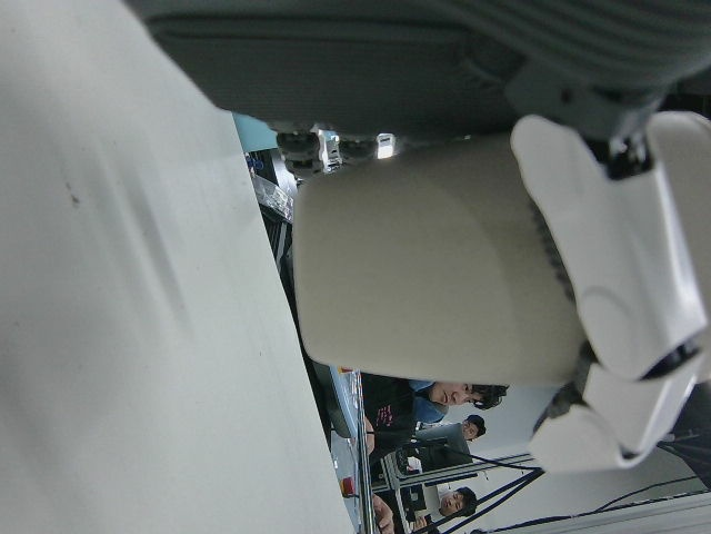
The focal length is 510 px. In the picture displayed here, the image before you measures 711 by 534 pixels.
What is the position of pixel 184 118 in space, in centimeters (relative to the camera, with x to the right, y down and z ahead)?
(-12.0, -10.2, 35.7)

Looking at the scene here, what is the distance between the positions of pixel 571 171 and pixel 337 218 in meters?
0.053

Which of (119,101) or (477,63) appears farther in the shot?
(119,101)

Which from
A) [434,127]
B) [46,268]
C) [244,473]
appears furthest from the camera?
[244,473]

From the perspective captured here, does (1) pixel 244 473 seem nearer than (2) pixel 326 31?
No

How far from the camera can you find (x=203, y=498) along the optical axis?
10.48 inches

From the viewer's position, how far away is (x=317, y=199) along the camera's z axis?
0.390ft

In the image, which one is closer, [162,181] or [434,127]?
[434,127]

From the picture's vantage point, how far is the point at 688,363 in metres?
0.081

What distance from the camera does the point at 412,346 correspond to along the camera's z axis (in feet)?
0.360

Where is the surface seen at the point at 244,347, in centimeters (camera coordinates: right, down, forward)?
(-8.4, 6.2, 38.3)

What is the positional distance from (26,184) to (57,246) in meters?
0.024

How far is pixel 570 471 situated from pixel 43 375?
162mm

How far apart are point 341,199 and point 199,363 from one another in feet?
0.702

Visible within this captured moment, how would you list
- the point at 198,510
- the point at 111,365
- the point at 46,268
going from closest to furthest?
the point at 46,268, the point at 111,365, the point at 198,510

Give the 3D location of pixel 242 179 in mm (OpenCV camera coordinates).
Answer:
(-107, -80, 481)

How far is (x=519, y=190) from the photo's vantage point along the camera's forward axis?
10.0 centimetres

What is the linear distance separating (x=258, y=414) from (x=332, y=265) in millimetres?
300

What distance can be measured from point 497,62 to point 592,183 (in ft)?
0.072

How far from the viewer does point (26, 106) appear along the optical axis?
7.48 inches

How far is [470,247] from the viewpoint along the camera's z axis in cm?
10.1

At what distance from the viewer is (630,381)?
8.3 cm

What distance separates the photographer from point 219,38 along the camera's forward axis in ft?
0.246
